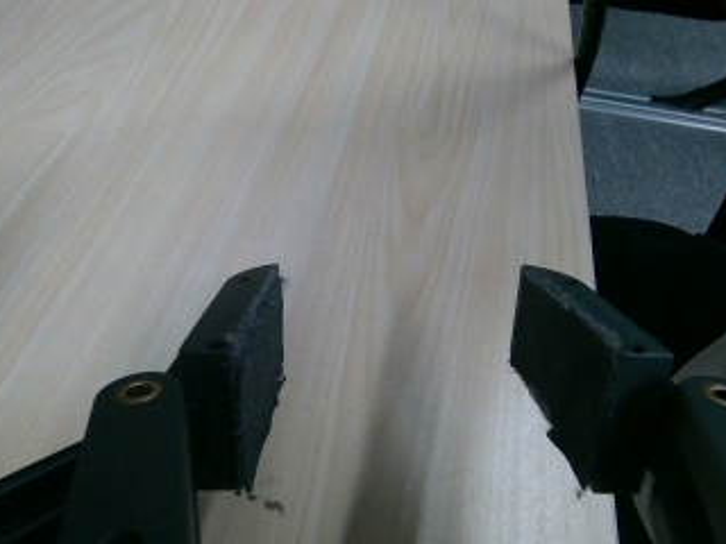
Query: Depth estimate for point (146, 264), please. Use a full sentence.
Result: Point (146, 264) has a depth from the camera of 17.8 cm.
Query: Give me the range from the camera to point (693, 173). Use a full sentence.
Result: In camera coordinates, point (693, 173) has a depth of 110.5 cm.
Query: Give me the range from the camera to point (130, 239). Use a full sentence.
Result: The photo places point (130, 239) at a depth of 18.4 cm.
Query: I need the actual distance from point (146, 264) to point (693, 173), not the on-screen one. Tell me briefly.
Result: Straight-line distance, point (146, 264) to point (693, 173): 125.5 cm.
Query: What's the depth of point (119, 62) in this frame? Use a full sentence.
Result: Looking through the camera, point (119, 62) is about 24.8 cm away.
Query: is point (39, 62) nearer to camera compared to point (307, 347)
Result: No
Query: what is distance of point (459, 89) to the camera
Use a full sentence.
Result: The distance from the camera to point (459, 89) is 24.6 cm.
